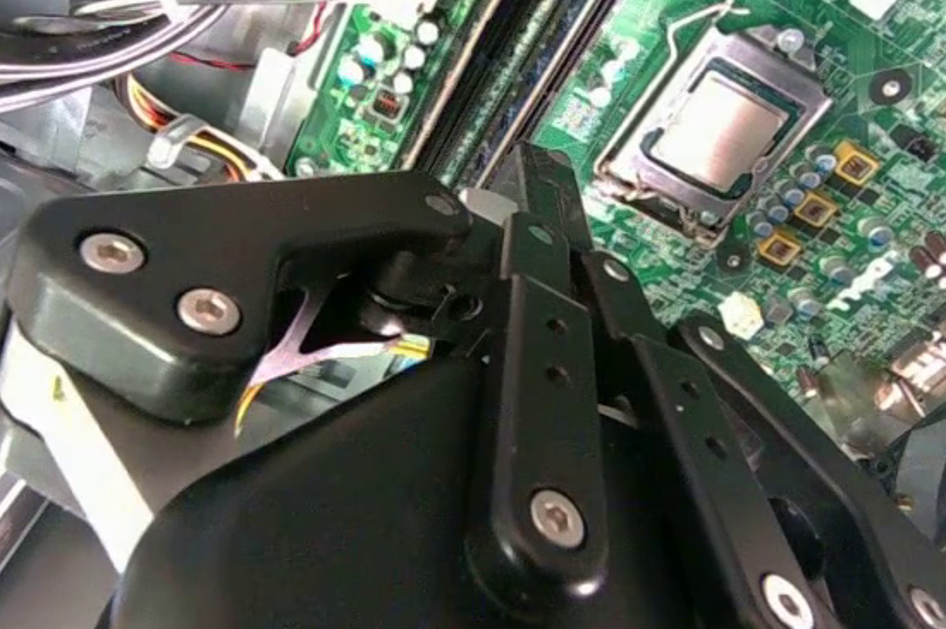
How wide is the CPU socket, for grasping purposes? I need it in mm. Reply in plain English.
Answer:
Approximately 68 millimetres.
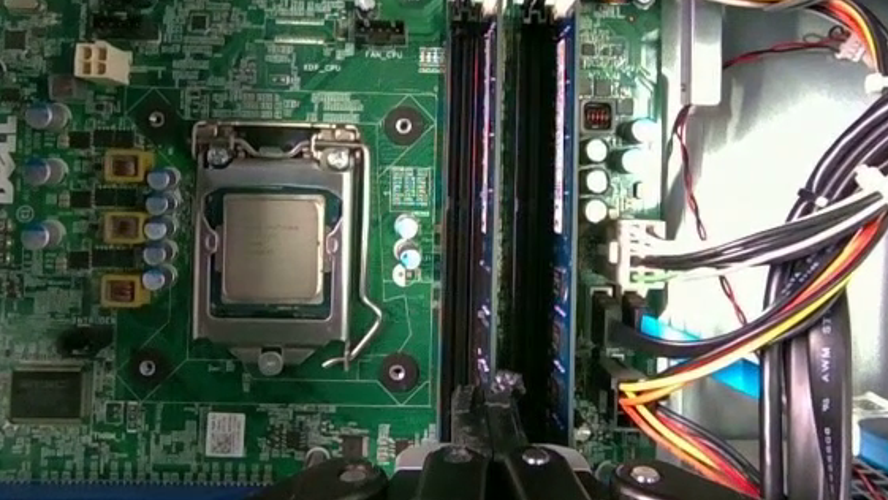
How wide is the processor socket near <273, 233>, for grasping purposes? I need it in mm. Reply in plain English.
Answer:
Approximately 30 millimetres.
